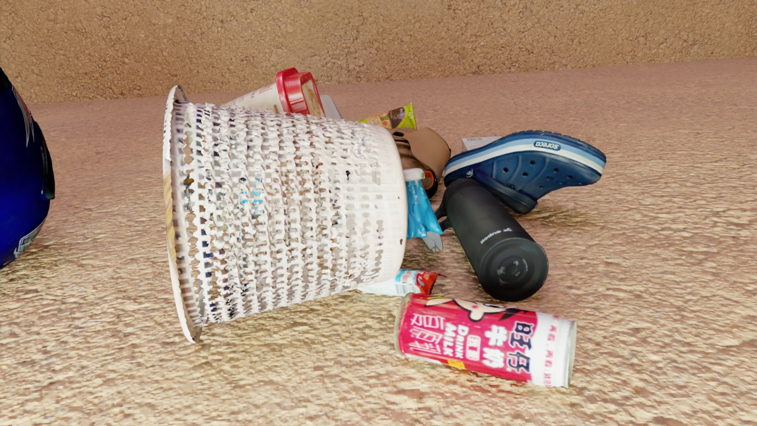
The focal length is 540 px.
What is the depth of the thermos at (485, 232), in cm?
63.3
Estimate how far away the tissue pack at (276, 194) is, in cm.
82.2
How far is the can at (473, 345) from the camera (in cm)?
42.5
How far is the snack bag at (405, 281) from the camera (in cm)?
55.9
